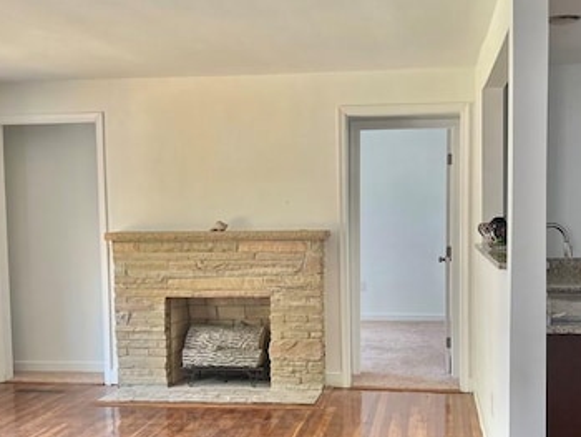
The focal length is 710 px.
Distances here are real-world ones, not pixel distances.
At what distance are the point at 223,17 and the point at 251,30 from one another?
0.32m

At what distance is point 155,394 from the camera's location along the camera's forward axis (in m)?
5.28

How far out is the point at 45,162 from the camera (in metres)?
6.12

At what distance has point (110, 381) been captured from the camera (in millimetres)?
5641

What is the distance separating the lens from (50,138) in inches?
241

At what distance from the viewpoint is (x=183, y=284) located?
214 inches

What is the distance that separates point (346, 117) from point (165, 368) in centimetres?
236

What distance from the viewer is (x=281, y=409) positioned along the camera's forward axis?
4864 mm

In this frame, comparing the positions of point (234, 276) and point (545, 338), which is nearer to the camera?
point (545, 338)

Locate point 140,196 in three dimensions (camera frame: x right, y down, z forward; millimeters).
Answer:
(-1179, -164, 5652)

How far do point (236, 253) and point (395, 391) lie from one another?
1.58 meters

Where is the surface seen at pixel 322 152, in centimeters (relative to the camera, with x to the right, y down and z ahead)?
(24, -49, 539)

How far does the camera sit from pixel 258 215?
551 centimetres

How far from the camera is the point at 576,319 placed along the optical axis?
9.49 feet

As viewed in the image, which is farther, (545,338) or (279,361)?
(279,361)

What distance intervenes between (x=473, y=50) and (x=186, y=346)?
3022 mm

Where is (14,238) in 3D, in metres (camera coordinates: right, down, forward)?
(-2.36, 0.18, 6.15)

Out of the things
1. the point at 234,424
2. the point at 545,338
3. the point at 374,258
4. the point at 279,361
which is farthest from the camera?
the point at 374,258

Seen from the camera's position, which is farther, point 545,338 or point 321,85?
point 321,85

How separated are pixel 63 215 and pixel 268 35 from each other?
2.80m

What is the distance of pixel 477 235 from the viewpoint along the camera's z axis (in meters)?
5.11

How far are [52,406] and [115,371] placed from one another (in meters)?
0.65

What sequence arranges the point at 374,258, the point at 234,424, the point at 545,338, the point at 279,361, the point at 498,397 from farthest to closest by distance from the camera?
1. the point at 374,258
2. the point at 279,361
3. the point at 234,424
4. the point at 498,397
5. the point at 545,338
